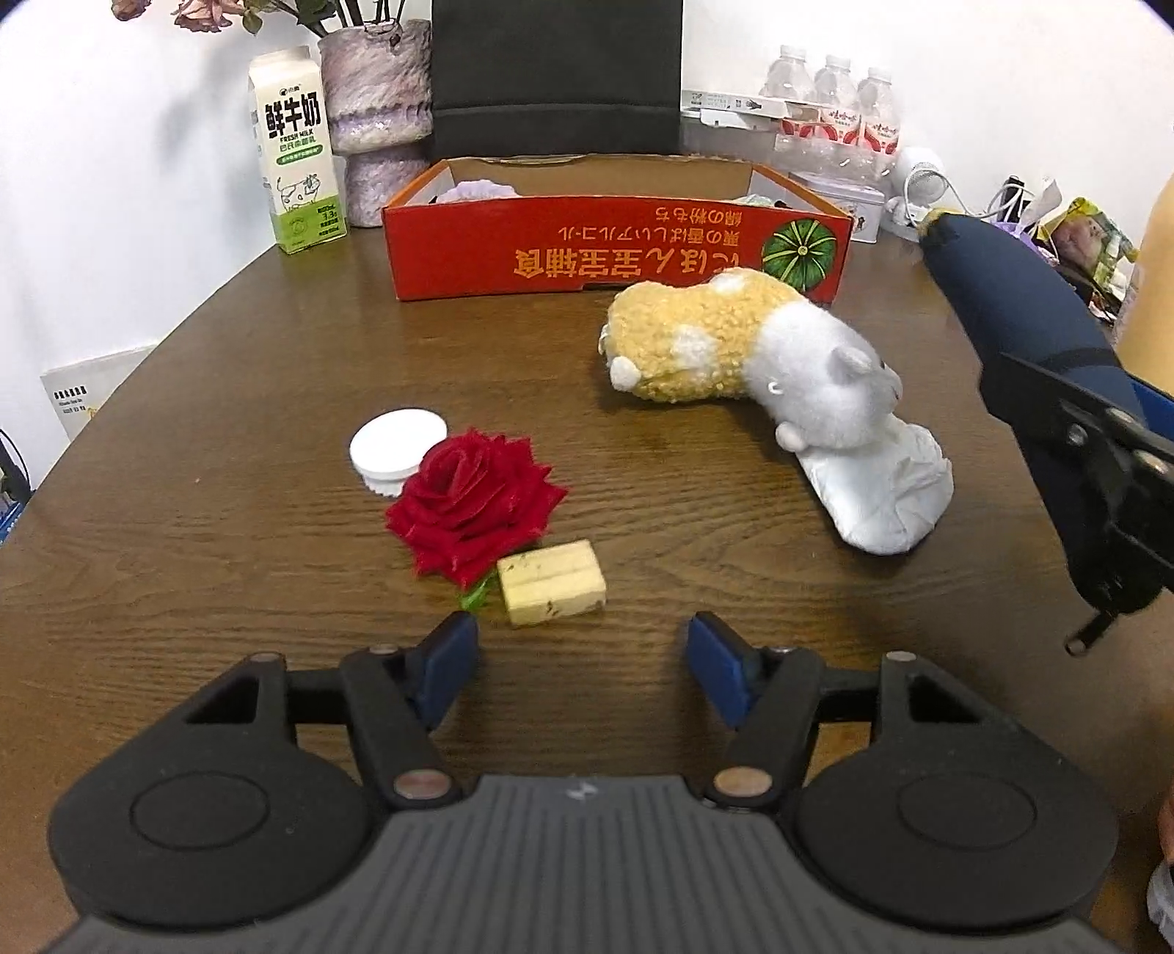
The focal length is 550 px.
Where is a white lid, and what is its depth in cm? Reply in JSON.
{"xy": [389, 448], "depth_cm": 20.7}
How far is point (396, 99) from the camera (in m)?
0.423
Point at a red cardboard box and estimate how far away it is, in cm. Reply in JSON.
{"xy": [588, 220], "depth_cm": 31.8}
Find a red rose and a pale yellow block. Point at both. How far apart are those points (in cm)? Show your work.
Red rose: pixel (478, 498), depth ≈ 16.8 cm
Pale yellow block: pixel (552, 581), depth ≈ 16.6 cm
Gap in the image plane ≈ 3.4 cm
Depth gap = 16.8 - 16.6 = 0.2 cm
Straight-line distance = √(gap in the image plane² + depth gap²) = √(3.4² + 0.2²) = 3.4 cm
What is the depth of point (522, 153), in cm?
47.9
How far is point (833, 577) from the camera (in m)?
0.180
